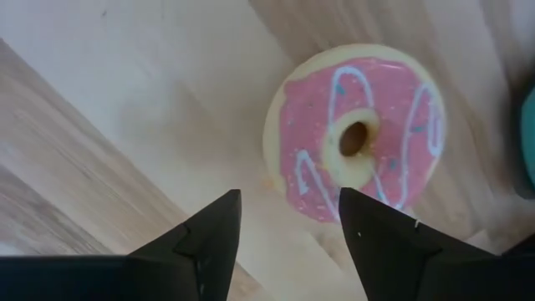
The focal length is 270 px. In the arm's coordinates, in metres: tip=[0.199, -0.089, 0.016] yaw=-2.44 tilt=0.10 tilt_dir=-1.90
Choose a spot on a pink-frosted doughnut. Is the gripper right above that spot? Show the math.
Pink-frosted doughnut: pixel (355, 138)
Where the gripper would land: (289, 188)
Gap right in the image ≈ 0.035 m
Gap up in the image ≈ 0.019 m
Image right, in the arm's axes = (cos(yaw), sin(yaw)) = (cos(-2.44), sin(-2.44)) = (-0.764, -0.645)
Image up, in the arm's axes = (-sin(yaw), cos(yaw)) = (0.645, -0.764)
Move = gap right · image right + gap up · image up = 0.035 · (-0.764, -0.645) + 0.019 · (0.645, -0.764) = (-0.014, -0.037) m
Target = tip + move = (0.199, -0.089) + (-0.014, -0.037) = (0.185, -0.126) m
Distance to move = √((-0.014)² + (-0.037)²) = 0.040 m
Lined up (within 0.02 m)? 0.040 ≥ 0.02, so no
